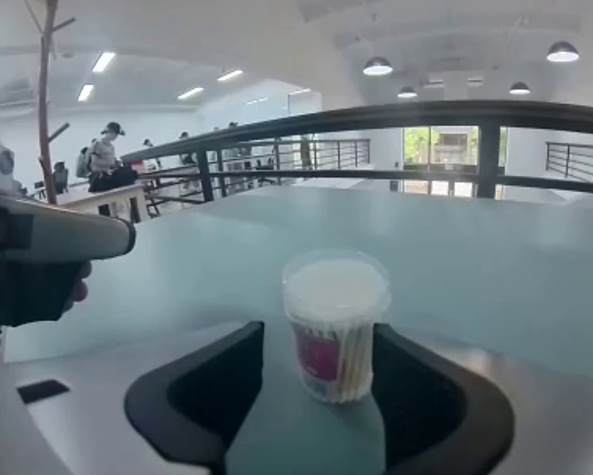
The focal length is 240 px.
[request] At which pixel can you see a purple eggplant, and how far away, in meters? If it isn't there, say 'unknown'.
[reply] unknown
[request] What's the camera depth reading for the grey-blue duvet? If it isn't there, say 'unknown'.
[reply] unknown
